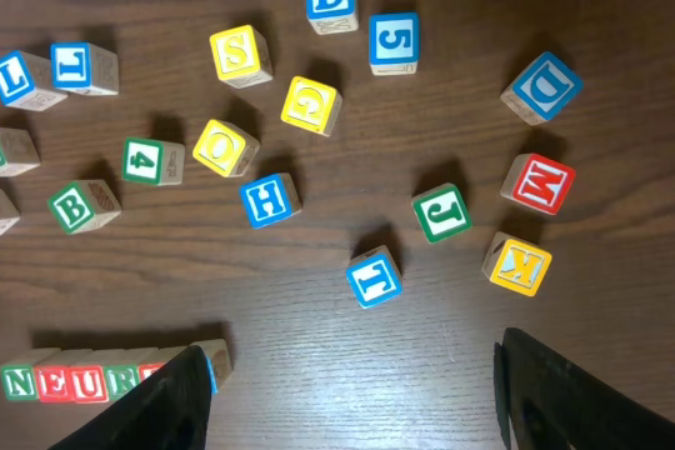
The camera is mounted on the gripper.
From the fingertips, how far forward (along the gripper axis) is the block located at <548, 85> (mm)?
Roughly 182 mm.

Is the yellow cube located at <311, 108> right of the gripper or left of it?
Left for the yellow cube located at <311, 108>.

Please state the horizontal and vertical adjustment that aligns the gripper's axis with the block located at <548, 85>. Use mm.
Go 122 mm right and 46 mm up.

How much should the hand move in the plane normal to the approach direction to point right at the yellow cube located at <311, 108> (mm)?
Go 21 mm left and 30 mm up.

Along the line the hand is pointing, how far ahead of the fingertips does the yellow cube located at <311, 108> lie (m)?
It's 0.20 m.

